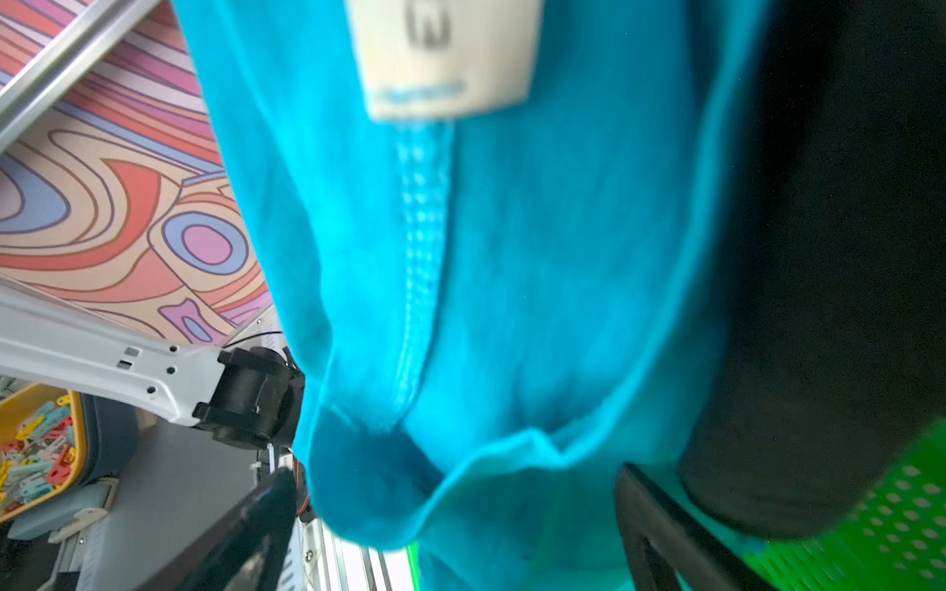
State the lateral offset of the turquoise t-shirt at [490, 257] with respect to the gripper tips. 0.006 meters to the right.
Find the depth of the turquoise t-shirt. 0.060 meters.
